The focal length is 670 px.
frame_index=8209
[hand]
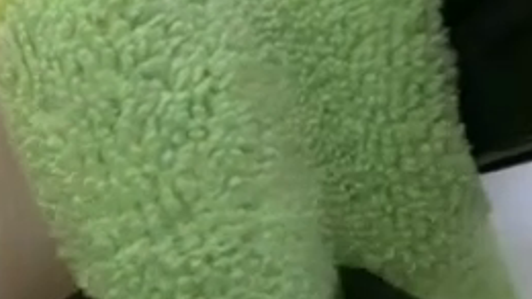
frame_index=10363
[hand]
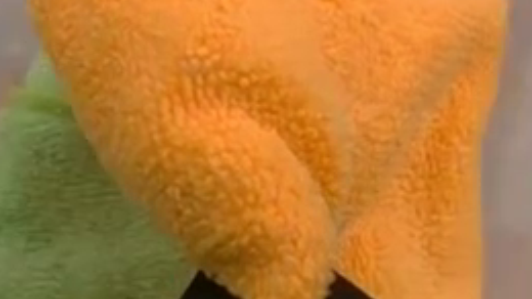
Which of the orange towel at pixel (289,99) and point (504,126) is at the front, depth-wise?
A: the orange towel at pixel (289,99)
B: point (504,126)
A: the orange towel at pixel (289,99)
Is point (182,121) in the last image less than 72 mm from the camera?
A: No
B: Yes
A: No
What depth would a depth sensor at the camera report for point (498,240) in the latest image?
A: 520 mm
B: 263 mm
B: 263 mm
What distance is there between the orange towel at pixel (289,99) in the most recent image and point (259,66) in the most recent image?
7 mm.
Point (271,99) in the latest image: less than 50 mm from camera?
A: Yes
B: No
B: No
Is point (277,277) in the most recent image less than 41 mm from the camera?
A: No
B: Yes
A: No
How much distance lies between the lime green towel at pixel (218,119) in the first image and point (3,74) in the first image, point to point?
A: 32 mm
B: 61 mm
A: 32 mm
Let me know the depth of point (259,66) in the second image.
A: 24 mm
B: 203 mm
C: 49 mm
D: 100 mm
D: 100 mm
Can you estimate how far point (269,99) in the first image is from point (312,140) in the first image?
10 mm.
